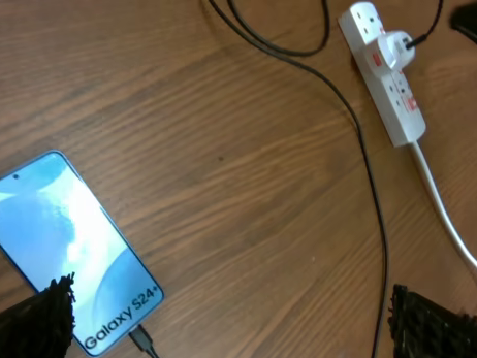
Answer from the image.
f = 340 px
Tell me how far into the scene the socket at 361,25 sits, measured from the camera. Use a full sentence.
The socket at 361,25 lies at roughly 45.3 cm from the camera.

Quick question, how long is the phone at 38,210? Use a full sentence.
The physical length of the phone at 38,210 comes to roughly 15.7 cm.

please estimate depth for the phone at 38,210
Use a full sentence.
In camera coordinates, the phone at 38,210 has a depth of 25.8 cm.

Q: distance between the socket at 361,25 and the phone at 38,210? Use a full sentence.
Between the socket at 361,25 and the phone at 38,210, the distance is 44.7 cm.

